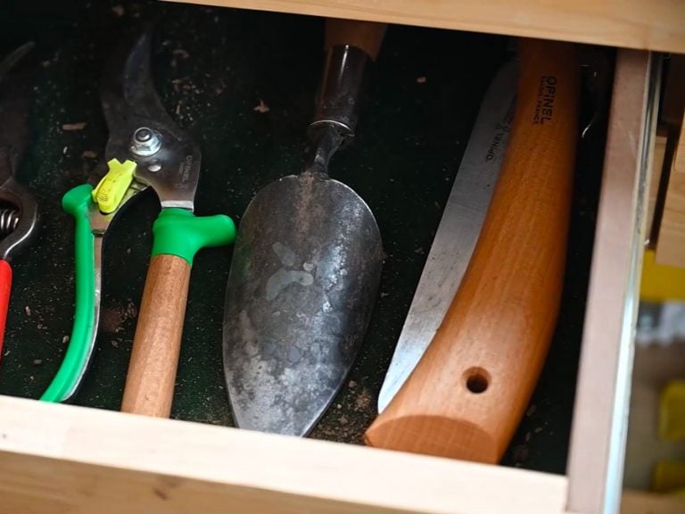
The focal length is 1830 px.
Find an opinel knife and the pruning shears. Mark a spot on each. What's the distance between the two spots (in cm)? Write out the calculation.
Opinel knife: at (500, 285), depth ≈ 83.5 cm
Pruning shears: at (173, 230), depth ≈ 90.1 cm
Offset in the image plane ≈ 15.4 cm
Depth offset = 90.1 − 83.5 = 6.6 cm
Distance = √(offset in the image plane² + depth offset²) = √(15.4² + 6.6²) = 16.8 cm
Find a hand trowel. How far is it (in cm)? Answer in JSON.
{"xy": [303, 264], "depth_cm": 88.1}
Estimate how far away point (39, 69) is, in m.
1.005
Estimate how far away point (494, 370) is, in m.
0.810
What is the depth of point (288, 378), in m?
0.859
